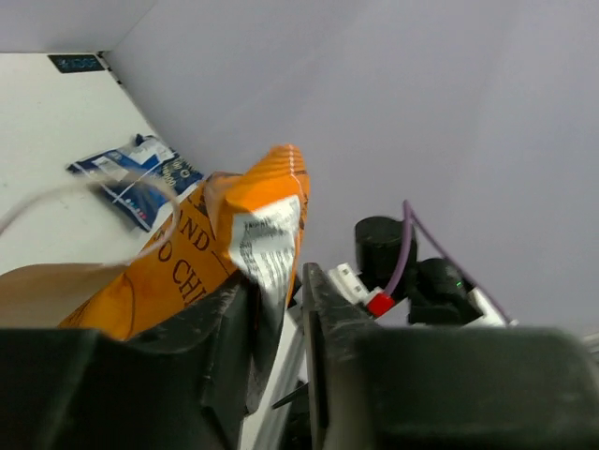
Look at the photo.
Query: Tell me how far it is between the spot at (503, 39) and the spot at (119, 178).
(A) 64.1 cm
(B) 39.5 cm
Result: (A) 64.1 cm
Query: The spot at (197, 126) — depth?
(A) 260.0 cm
(B) 115.8 cm
(C) 77.3 cm
(D) 173.5 cm
Result: (C) 77.3 cm
Query: Next, the distance between the spot at (197, 126) and the spot at (312, 126).
(A) 40.7 cm
(B) 24.4 cm
Result: (B) 24.4 cm
Query: Could you tell me how far apart the spot at (390, 195) and the spot at (469, 304) really are?
(A) 68.0 cm
(B) 35.0 cm
Result: (B) 35.0 cm
Query: Does the spot at (312, 126) or the spot at (119, 178) sit farther from the camera?
(A) the spot at (119, 178)
(B) the spot at (312, 126)
Result: (B) the spot at (312, 126)
Query: Say the depth of the spot at (543, 204).
(A) 320.2 cm
(B) 112.8 cm
(C) 66.9 cm
(D) 190.0 cm
Result: (C) 66.9 cm
Query: In this picture, how far from the camera is the spot at (469, 304)?
(A) 42.0 cm
(B) 28.1 cm
Result: (A) 42.0 cm
